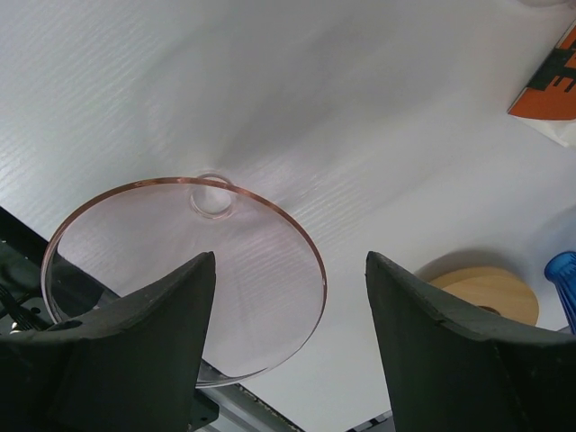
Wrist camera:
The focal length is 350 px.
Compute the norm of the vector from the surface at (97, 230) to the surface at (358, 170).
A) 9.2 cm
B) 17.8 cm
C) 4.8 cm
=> B
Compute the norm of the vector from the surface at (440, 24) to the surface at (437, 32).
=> 0.4 cm
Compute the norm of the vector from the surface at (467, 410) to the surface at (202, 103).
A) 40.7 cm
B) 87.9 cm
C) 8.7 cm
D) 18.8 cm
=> D
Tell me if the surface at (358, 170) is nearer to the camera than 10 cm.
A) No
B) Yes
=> A
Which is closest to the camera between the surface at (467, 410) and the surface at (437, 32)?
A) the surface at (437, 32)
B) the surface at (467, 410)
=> B
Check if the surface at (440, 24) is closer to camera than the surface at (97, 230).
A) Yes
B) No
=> A
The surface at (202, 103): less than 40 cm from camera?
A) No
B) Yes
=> B
